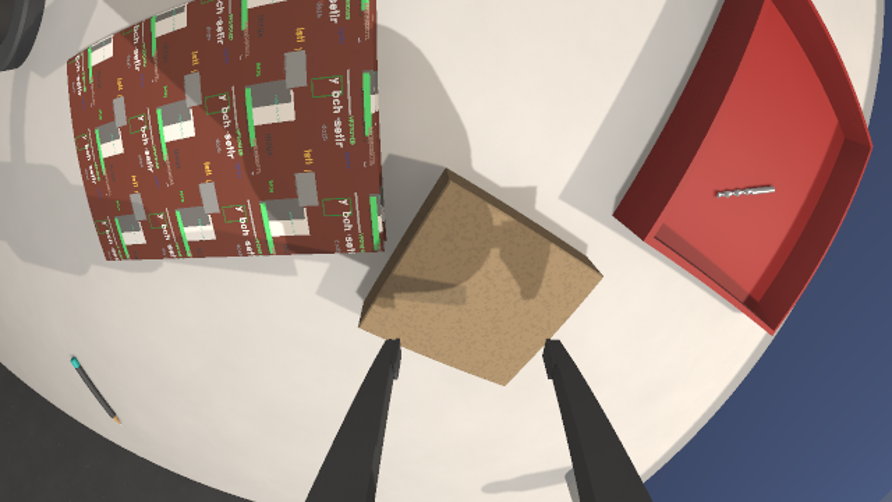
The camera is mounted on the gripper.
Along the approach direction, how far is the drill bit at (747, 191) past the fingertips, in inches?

~2.7 in

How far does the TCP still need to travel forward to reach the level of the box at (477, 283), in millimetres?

~31 mm

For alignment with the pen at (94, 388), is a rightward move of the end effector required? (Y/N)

N

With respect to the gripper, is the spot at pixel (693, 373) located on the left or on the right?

right

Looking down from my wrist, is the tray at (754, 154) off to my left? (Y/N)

N

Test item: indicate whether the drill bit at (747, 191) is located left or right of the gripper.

right

